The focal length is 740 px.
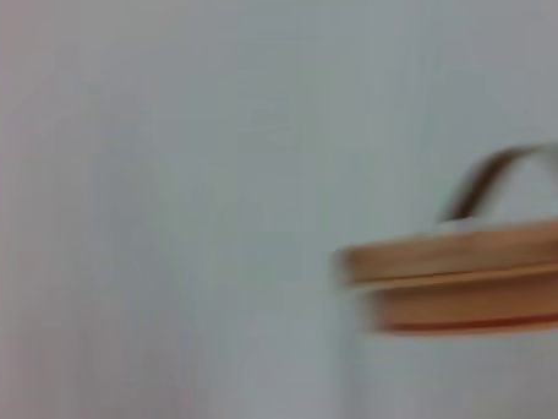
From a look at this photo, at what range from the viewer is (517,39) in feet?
1.463

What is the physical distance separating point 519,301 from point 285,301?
0.378 m

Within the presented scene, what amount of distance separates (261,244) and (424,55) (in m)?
0.209

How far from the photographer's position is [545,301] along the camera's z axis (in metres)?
0.228

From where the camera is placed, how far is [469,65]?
47.3 centimetres

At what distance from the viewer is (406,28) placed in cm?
49.4

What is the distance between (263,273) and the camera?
61.2cm

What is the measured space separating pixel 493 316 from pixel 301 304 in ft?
1.172

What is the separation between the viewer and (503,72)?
0.456 meters

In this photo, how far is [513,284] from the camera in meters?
0.230

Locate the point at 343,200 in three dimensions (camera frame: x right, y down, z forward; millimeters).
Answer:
(48, -7, 551)

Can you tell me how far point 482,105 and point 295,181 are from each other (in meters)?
0.168

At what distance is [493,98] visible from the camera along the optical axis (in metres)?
0.460

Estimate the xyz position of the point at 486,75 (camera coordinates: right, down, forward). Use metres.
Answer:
(0.131, -0.085, 0.463)

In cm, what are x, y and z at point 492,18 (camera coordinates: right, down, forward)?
(13.2, -11.8, 45.4)

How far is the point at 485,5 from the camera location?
1.497ft
